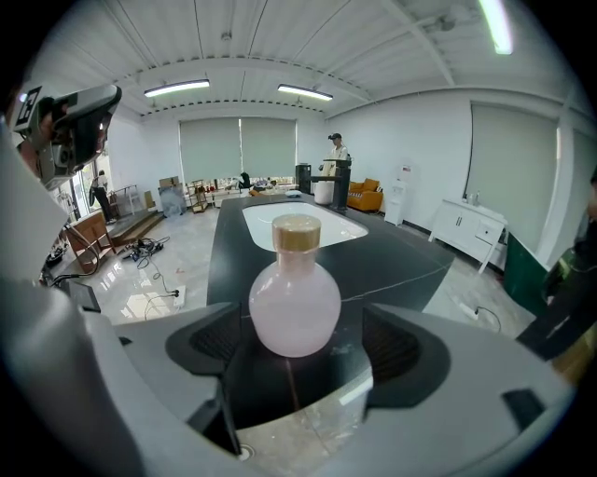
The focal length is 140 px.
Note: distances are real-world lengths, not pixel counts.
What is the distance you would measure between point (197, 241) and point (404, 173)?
143.36 inches

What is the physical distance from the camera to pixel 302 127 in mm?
3582

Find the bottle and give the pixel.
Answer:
(294,299)

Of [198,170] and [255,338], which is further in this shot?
[198,170]

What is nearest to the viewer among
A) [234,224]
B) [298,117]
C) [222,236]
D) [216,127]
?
[222,236]

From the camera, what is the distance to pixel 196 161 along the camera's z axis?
306.5cm

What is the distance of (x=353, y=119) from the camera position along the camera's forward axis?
2858mm

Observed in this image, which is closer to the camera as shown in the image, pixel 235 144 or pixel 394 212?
pixel 394 212

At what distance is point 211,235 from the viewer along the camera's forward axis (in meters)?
2.04

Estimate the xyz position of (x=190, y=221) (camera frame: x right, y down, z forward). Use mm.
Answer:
(-2380, -317, 2607)

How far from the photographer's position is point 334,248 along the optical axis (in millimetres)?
261

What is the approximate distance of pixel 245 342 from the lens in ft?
0.34

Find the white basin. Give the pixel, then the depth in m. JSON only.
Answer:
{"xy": [340, 223], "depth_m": 0.402}

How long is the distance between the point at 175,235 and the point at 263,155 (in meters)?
3.12

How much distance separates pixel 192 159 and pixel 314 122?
12.244ft

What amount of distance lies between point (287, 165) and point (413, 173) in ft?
11.08

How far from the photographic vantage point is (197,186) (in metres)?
3.23

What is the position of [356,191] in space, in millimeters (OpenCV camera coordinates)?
(1343, -1039, 3059)

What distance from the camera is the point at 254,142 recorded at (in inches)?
135.81
